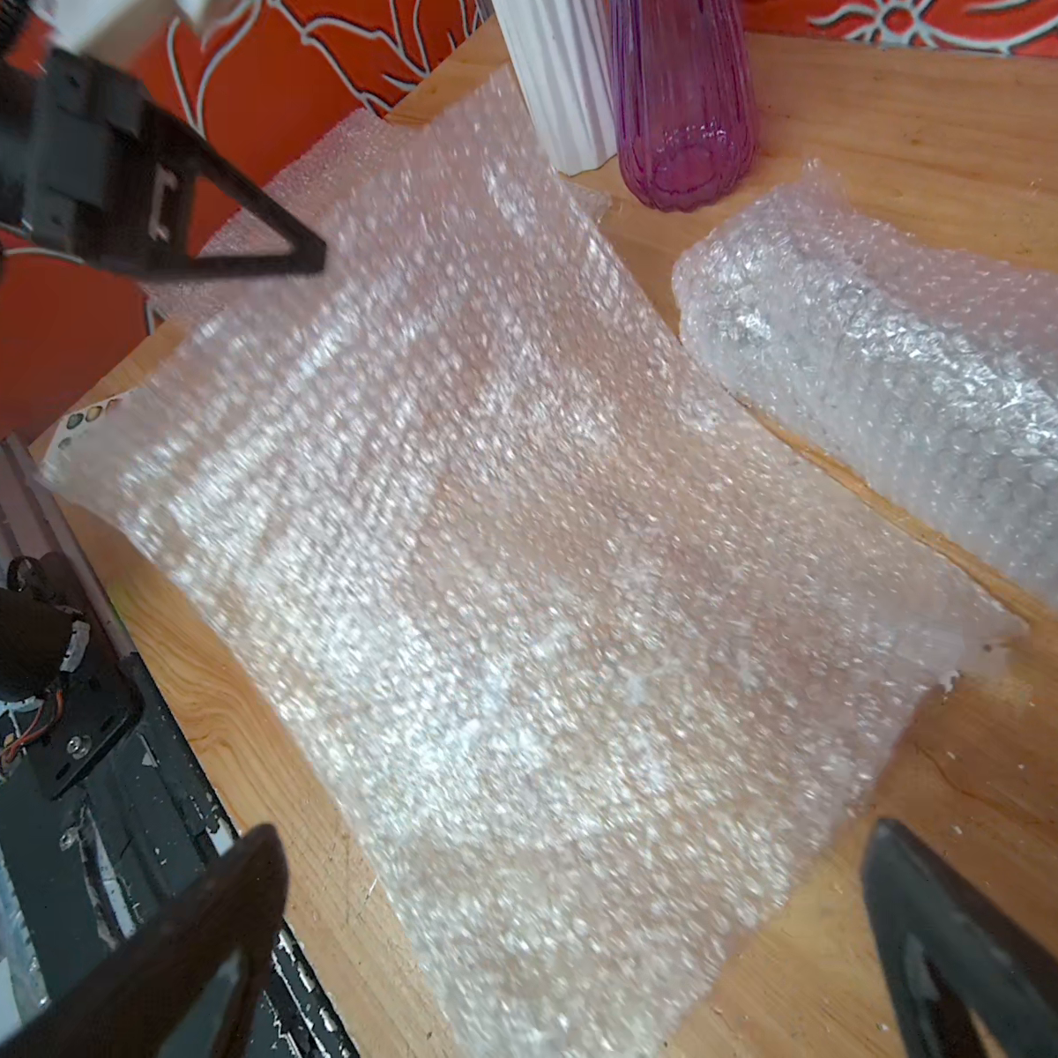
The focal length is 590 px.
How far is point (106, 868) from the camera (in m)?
0.345
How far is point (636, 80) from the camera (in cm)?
41.9
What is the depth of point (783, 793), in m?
0.265
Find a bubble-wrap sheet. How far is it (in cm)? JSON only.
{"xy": [592, 644], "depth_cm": 32.2}
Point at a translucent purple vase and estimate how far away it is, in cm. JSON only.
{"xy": [680, 53], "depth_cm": 40.5}
